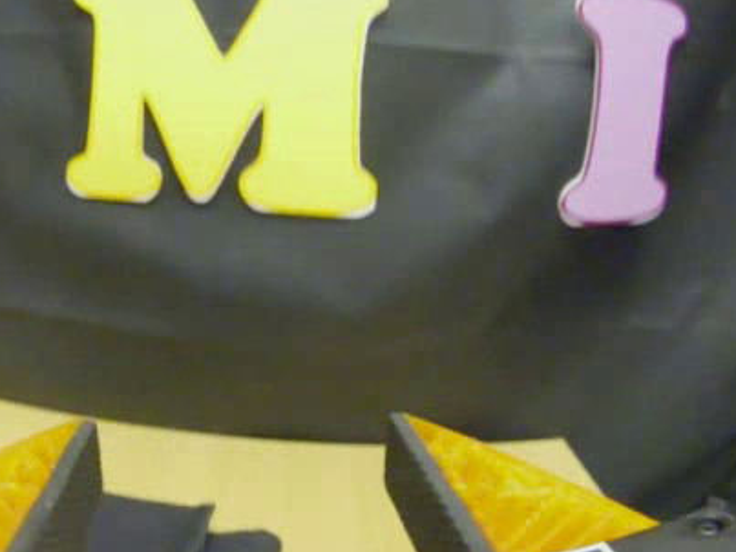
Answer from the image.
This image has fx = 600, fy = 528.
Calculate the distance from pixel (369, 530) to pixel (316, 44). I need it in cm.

61.5 cm.

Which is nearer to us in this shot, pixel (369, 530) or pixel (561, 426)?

Pixel (369, 530).

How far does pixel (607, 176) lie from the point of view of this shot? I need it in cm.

67.0 cm.

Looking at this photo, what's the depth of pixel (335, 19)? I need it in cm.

59.1 cm.

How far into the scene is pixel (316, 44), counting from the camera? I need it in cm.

59.7 cm.

